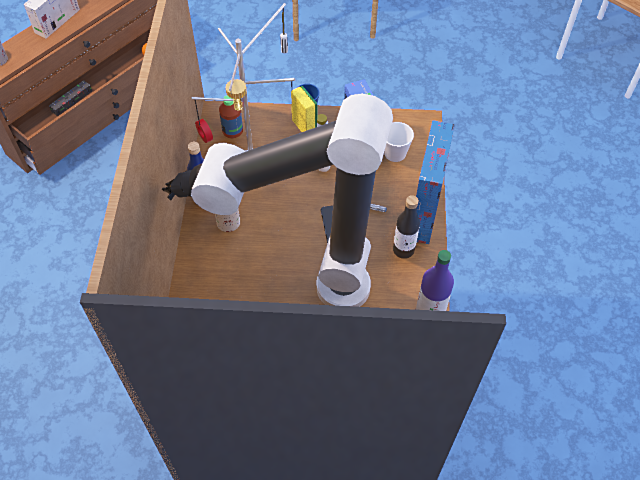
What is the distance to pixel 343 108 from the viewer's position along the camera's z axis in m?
1.57

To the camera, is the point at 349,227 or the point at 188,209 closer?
the point at 349,227

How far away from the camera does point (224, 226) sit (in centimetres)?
217.8

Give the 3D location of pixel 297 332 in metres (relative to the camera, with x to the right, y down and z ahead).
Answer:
(-0.042, 0.175, 1.493)

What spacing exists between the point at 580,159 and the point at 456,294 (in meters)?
0.92

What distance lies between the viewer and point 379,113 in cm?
154.8

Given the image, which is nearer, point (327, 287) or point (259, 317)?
point (259, 317)

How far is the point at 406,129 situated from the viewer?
2.31 metres

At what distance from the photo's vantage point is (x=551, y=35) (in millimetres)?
3945

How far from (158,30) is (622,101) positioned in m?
2.59

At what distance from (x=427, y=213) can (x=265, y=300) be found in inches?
19.02

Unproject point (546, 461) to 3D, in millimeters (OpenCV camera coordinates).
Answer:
(797, 779, 2784)

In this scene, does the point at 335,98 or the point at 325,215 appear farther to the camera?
the point at 335,98

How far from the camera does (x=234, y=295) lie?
209.7cm

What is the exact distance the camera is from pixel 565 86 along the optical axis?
375.8 centimetres

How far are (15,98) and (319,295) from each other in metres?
1.88

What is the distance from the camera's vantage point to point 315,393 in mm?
1743

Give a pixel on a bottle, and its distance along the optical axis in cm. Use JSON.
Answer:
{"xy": [436, 285], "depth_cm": 187.6}
